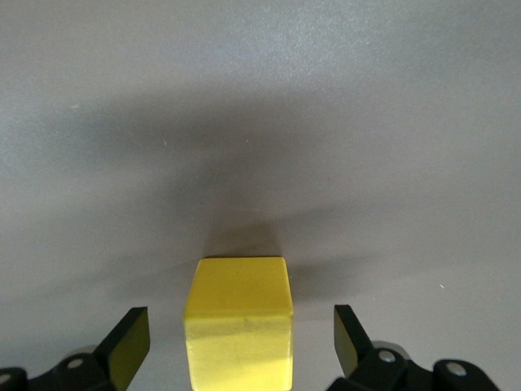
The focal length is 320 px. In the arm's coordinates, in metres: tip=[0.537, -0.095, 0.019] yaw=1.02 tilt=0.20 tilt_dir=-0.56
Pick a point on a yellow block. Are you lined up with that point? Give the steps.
Yellow block: at (239, 322)
Going straight down, the gripper lands at: (241, 311)
Gap right in the image: about 0.001 m
Gap up in the image: about 0.012 m (as if seen from straight overhead; perspective puts the point's pixel below the landing spot)
Image right, in the arm's axes = (cos(yaw), sin(yaw)) = (cos(1.02), sin(1.02)) = (0.523, 0.852)
Image up, in the arm's axes = (-sin(yaw), cos(yaw)) = (-0.852, 0.523)
Move = gap right * image right + gap up * image up = 0.001 * (0.523, 0.852) + 0.012 * (-0.852, 0.523) = (-0.010, 0.007) m
Goal = tip + move = (0.537, -0.095) + (-0.010, 0.007) = (0.527, -0.088) m
Length of the move = sqrt((-0.010)^2 + 0.007^2) = 0.012 m
Lined up (within 0.02 m)? 0.012 < 0.02, so yes
